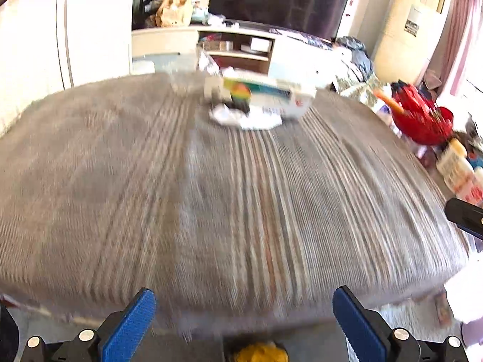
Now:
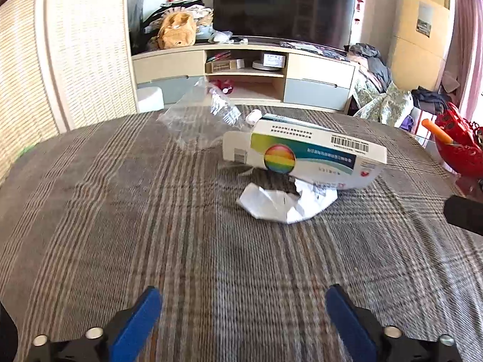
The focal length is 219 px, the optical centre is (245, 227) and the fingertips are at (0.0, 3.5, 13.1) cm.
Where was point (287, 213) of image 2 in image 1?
[241, 121]
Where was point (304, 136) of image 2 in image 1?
[258, 79]
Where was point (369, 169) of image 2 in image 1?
[302, 102]
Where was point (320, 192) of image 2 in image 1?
[267, 113]
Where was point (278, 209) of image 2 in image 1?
[236, 119]
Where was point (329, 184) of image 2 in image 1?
[274, 109]
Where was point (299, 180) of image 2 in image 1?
[252, 105]
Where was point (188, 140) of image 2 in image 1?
[180, 85]
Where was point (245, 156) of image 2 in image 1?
[218, 92]
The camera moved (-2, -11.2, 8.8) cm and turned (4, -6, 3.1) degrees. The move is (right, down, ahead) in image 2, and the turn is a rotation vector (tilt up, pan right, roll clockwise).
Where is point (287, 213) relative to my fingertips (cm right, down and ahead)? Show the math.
Same point in image 1: (241, 121)
Lens distortion: too large to triangulate
Depth by eye: about 19.1 cm
Right of the camera = (x - centre x) * depth / focal length = (287 - 245) * 19.1 / 219 = 3.7 cm
Down from the camera = (y - centre y) * depth / focal length = (213 - 227) * 19.1 / 219 = -1.2 cm
From the fingertips = (right, down, depth) - fingertips = (3.7, -1.2, 19.1) - (0.0, 3.5, 13.1) = (3.7, -4.7, 6.0) cm
Would closing now pinch that exact spot? no
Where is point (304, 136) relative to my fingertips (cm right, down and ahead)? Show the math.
Same point in image 1: (258, 79)
Lens distortion: too large to triangulate
Depth by eye: about 19.2 cm
Right of the camera: about 5.6 cm
Down from the camera: about -8.7 cm
From the fingertips = (right, down, depth) - fingertips = (5.6, -8.7, 19.2) - (0.0, 3.5, 13.1) = (5.6, -12.2, 6.1) cm
Would closing now pinch that exact spot? no
